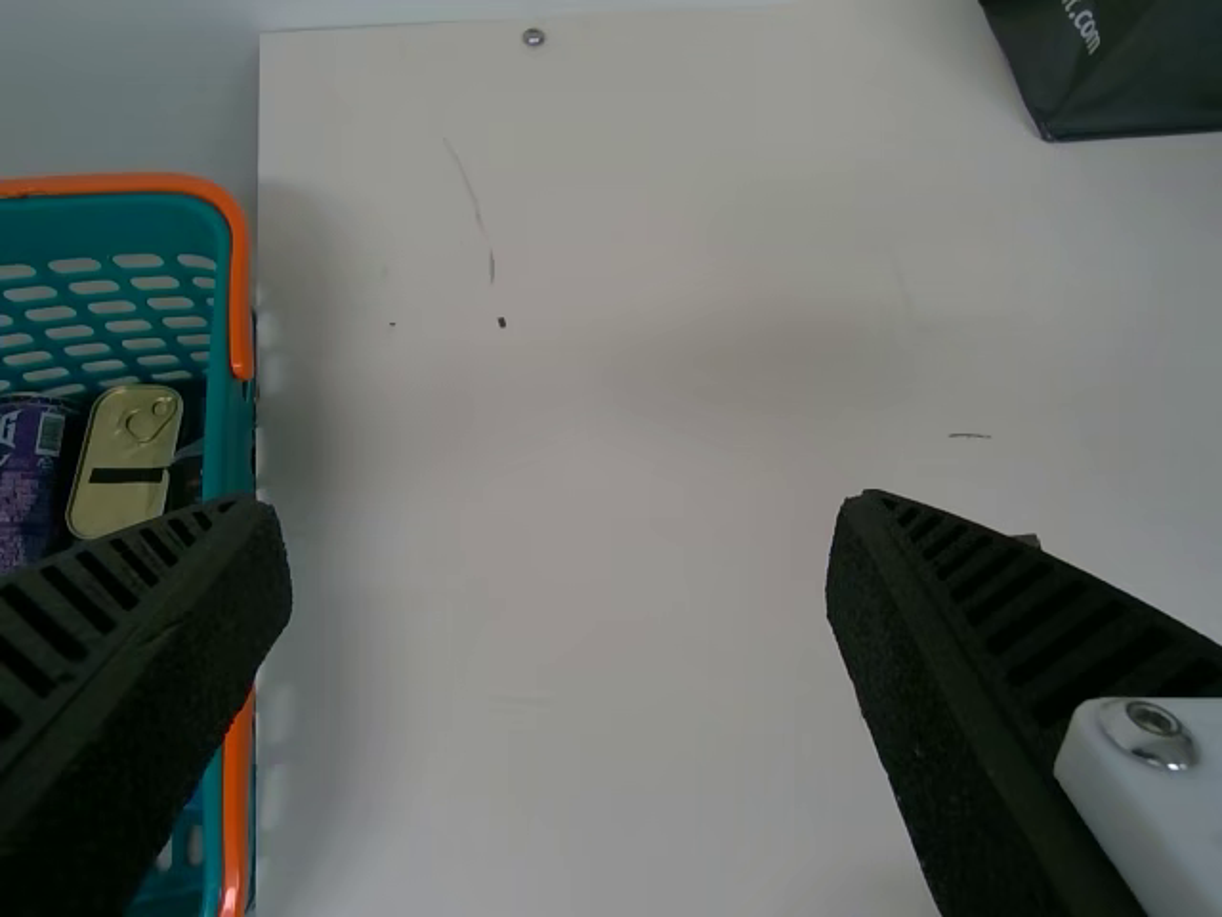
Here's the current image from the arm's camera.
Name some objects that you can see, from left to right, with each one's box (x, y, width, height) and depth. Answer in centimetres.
teal plastic basket: [0, 176, 254, 741]; 42.2 cm
purple can: [0, 394, 80, 181]; 44.7 cm
black bag: [981, 0, 241, 139]; 44.7 cm

